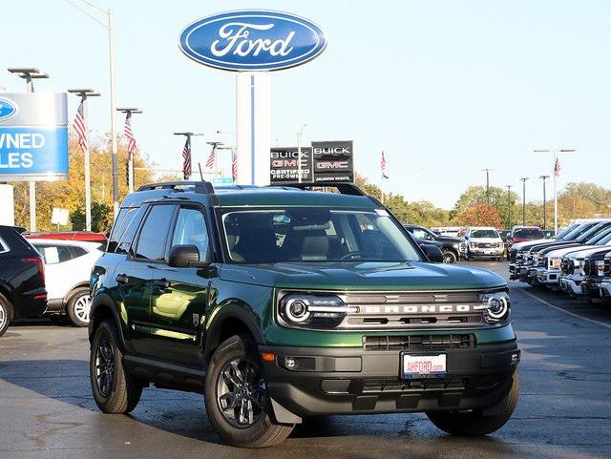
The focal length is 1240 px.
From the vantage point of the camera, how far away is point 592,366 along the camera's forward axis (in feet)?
47.1

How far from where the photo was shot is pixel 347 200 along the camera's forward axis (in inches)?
408

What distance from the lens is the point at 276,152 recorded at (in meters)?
72.1

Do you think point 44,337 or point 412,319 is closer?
point 412,319

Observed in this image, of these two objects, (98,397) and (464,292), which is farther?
(98,397)

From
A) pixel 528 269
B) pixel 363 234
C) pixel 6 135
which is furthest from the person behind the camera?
pixel 6 135

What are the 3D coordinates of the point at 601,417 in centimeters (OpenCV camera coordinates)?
(247, 157, 1033)

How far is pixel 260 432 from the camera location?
28.5 ft

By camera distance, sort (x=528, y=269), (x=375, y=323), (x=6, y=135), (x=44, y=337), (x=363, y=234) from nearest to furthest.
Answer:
(x=375, y=323)
(x=363, y=234)
(x=44, y=337)
(x=528, y=269)
(x=6, y=135)

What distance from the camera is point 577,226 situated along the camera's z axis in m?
34.1

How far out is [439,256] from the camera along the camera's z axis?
34.3ft

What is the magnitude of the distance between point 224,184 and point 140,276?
1184 millimetres

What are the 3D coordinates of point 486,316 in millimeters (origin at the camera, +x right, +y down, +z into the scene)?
(1283, 616, 8797)

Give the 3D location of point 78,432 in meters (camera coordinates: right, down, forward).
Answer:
(-1.81, 1.63, 9.92)

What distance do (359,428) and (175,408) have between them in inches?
83.3

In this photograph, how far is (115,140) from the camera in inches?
1807

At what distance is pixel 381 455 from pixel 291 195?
2.48m

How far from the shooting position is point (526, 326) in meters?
20.7

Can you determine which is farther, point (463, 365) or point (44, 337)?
point (44, 337)

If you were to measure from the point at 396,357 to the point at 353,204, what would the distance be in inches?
89.3

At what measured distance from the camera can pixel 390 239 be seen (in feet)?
33.6

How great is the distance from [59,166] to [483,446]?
1676 inches

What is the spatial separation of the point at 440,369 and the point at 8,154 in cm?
4303
